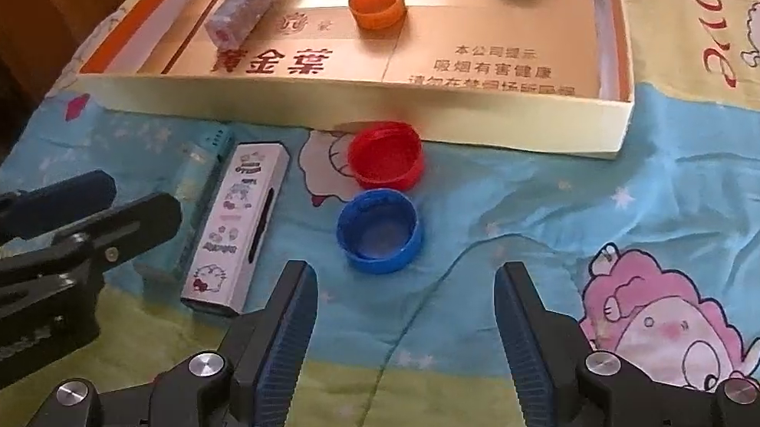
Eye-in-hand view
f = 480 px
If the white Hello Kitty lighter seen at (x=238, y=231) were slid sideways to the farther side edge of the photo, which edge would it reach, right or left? Right.
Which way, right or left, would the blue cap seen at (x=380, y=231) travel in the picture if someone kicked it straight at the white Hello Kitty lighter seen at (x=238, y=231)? Left.
